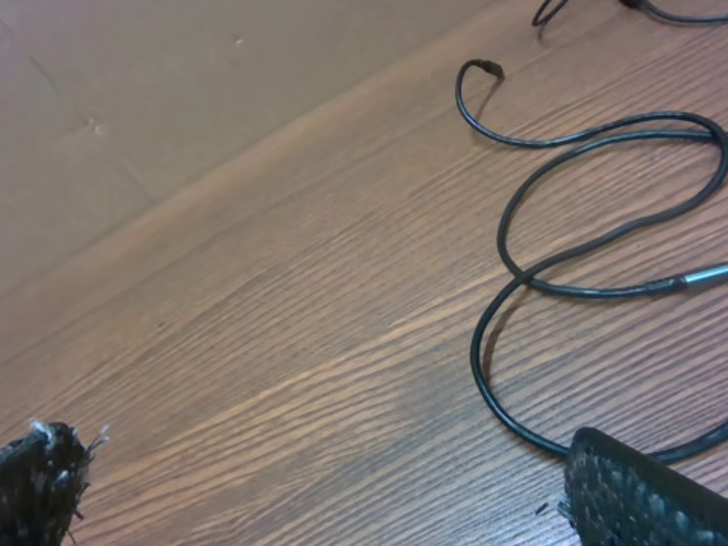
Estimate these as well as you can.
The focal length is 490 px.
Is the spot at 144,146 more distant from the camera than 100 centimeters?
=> no
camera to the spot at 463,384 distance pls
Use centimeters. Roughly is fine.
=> 26 centimeters
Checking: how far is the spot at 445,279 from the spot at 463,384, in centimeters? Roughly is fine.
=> 8 centimeters
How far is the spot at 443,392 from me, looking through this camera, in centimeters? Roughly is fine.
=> 27 centimeters
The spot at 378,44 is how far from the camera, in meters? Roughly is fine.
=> 0.57 meters
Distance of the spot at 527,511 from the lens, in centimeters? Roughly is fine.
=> 21 centimeters
